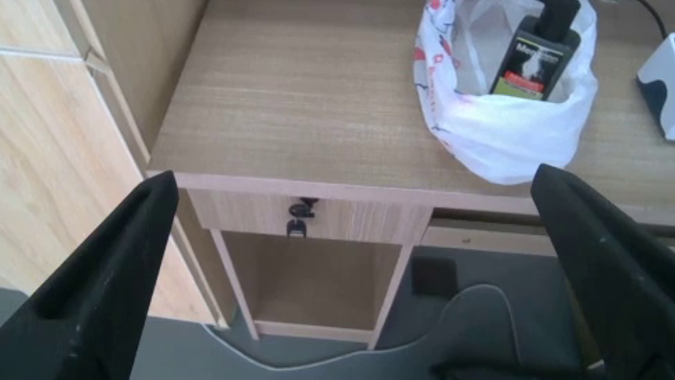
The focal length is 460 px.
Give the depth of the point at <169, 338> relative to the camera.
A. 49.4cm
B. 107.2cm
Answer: B
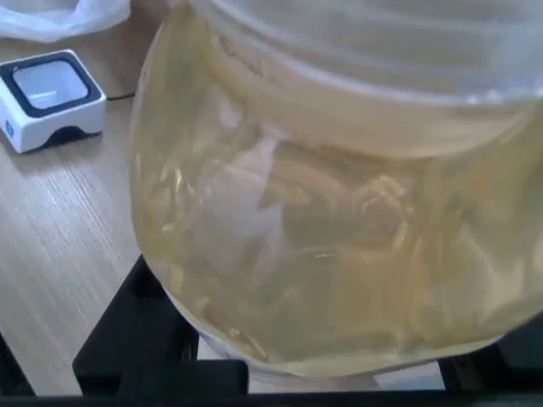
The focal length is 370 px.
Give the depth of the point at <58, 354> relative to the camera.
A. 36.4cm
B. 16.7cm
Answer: A
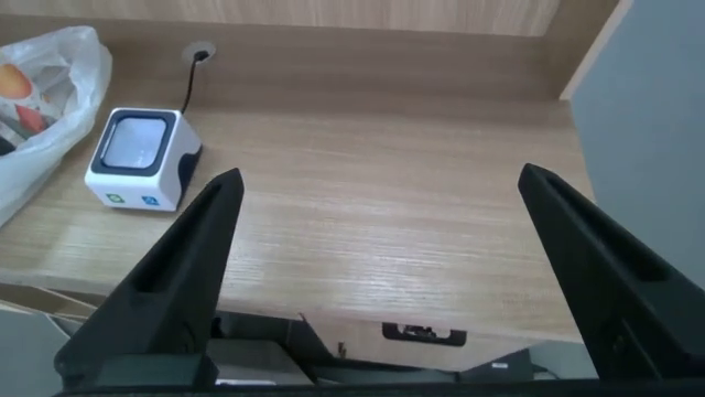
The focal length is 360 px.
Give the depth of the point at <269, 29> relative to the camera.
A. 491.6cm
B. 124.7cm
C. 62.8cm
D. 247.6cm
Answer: C
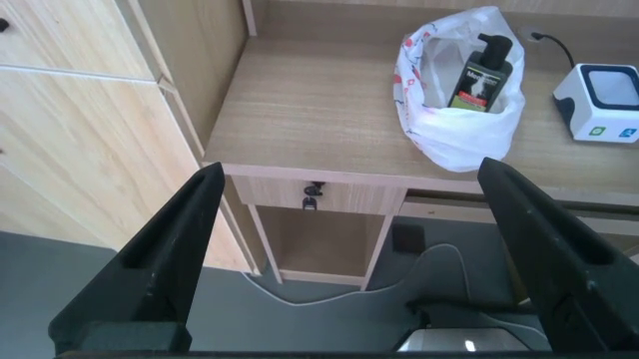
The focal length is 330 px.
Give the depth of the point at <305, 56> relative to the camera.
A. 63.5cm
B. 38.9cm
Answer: A
